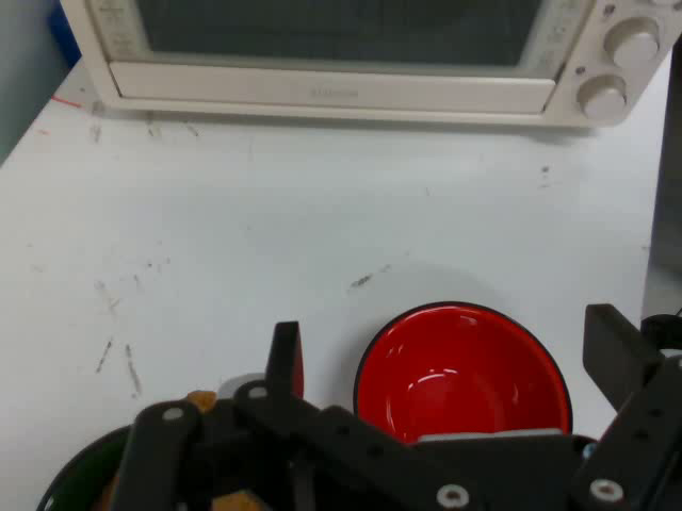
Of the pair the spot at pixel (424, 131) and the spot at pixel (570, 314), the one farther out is the spot at pixel (424, 131).
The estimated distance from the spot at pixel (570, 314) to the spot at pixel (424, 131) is 206 mm.
